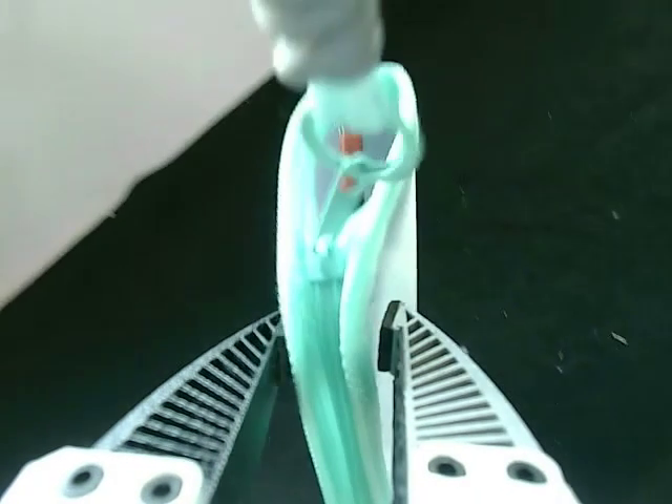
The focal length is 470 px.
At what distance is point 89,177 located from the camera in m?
0.541

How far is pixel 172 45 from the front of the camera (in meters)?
0.492

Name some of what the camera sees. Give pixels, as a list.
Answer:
- teal pouch (351, 316)

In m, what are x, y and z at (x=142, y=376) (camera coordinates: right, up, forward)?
(-0.182, -0.117, 0.447)

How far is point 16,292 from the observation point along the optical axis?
58.5 cm

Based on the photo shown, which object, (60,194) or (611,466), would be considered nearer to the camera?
(611,466)

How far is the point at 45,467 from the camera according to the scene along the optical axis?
74 millimetres

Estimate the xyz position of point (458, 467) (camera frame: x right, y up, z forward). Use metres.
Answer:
(0.020, -0.035, 0.077)

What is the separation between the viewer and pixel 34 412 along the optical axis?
0.495 m

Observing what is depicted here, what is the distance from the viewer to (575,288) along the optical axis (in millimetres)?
309

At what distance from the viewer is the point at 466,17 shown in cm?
45.3

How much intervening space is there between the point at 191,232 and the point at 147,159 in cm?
12.7

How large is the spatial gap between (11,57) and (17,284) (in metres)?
0.282

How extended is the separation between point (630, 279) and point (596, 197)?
6.3cm

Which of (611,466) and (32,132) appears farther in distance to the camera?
(32,132)

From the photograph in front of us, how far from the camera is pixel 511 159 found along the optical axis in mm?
368

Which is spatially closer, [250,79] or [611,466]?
[611,466]

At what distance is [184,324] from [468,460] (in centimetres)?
40.8
